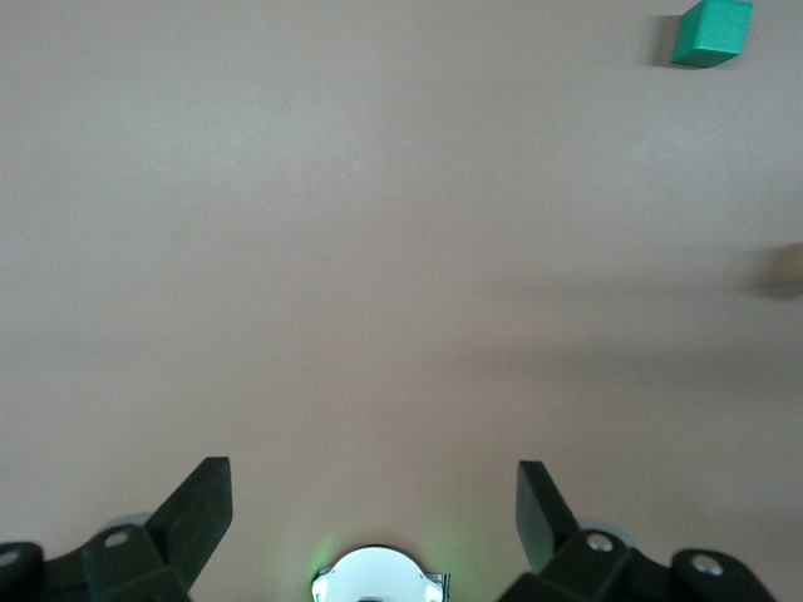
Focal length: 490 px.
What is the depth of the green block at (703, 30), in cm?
48.3
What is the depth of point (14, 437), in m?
0.679
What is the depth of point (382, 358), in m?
0.633
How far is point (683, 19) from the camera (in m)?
0.526
